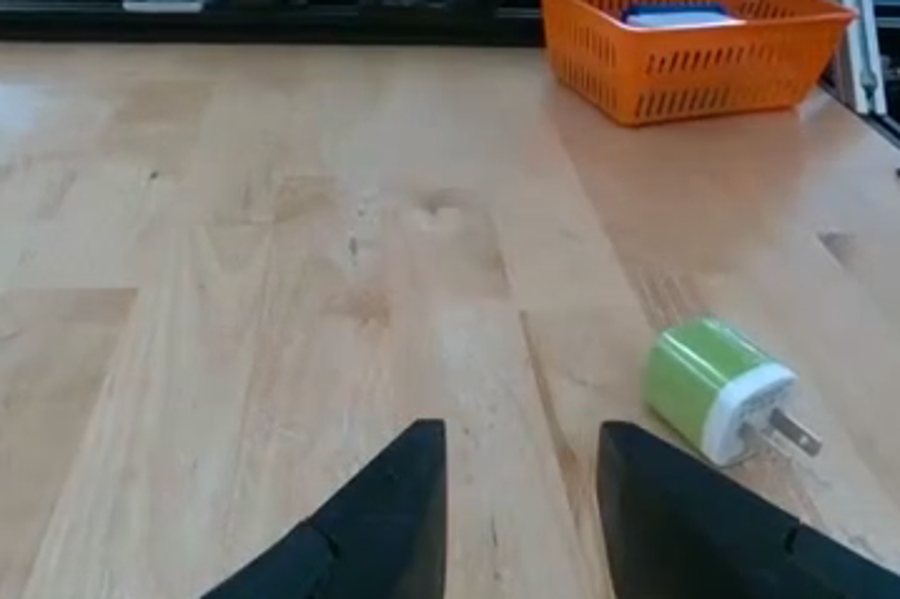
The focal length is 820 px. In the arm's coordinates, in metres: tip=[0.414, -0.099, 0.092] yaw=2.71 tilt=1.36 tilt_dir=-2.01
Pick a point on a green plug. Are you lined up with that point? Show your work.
Green plug: at (720, 384)
Where the gripper would land, going straight down: below the picture
Offset right in the picture ≈ 0.069 m
Offset up in the picture ≈ 0.097 m
Picture right, in the arm's axes = (cos(yaw), sin(yaw)) = (cos(2.71), sin(2.71)) = (-0.908, 0.418)
Picture up, in the arm's axes = (-sin(yaw), cos(yaw)) = (-0.418, -0.908)
Move = offset right * picture right + offset up * picture up = 0.069 * (-0.908, 0.418) + 0.097 * (-0.418, -0.908) = (-0.103, -0.059) m
Target = tip + move = (0.414, -0.099) + (-0.103, -0.059) = (0.311, -0.158) m
Length of the move = sqrt((-0.103)^2 + (-0.059)^2) = 0.119 m
Lined up (within 0.02 m)? 0.119 >= 0.02, so no
